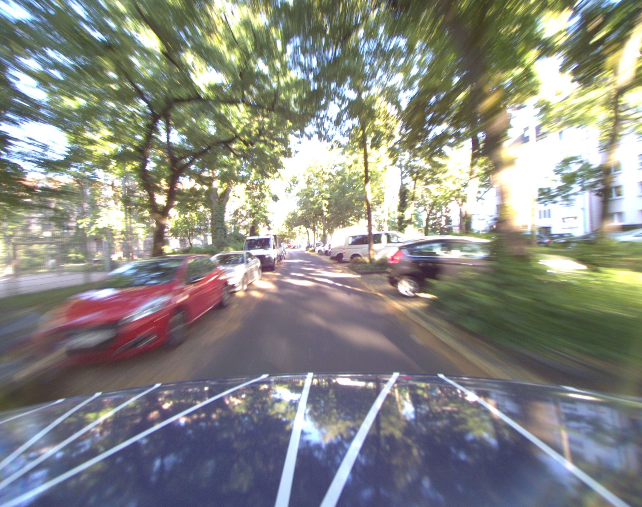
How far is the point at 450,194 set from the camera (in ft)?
103

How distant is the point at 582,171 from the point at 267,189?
99.3ft

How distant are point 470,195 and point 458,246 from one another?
8714mm

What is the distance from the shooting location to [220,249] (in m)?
21.9

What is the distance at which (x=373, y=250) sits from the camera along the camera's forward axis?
507 inches

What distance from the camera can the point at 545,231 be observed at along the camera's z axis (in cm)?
3696

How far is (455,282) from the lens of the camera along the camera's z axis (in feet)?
15.5

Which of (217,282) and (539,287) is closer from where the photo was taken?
(539,287)

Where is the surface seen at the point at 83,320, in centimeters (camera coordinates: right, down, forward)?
(-322, 91, 332)

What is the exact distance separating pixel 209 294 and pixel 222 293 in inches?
39.7

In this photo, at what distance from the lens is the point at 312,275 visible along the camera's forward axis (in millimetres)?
12788

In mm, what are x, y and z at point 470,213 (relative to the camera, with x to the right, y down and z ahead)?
(7491, -2047, 13074)

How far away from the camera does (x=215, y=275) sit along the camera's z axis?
6.18m

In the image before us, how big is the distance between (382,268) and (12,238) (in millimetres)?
13121

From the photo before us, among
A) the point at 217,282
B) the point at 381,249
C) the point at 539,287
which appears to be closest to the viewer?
the point at 539,287

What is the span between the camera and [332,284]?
10028mm

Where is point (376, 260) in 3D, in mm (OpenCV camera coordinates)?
(3137, 382, 14662)

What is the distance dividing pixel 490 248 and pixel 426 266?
90.4 inches

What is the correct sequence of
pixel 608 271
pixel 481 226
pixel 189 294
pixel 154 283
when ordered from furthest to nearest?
pixel 608 271, pixel 154 283, pixel 189 294, pixel 481 226

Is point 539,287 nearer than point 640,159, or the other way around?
point 539,287

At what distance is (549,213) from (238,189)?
4212cm

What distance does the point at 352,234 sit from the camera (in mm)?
18091

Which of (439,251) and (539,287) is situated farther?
(439,251)
